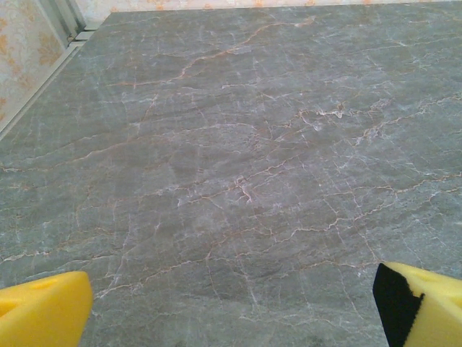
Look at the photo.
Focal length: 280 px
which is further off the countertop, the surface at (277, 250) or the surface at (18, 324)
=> the surface at (18, 324)
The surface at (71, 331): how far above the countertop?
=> approx. 0.070 m
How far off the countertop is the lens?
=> approx. 0.164 m
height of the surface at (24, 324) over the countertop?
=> approx. 0.092 m
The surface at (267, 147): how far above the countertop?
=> approx. 0.000 m
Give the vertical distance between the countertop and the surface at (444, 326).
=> approx. 0.084 m
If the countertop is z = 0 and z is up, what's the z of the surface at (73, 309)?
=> approx. 0.073 m
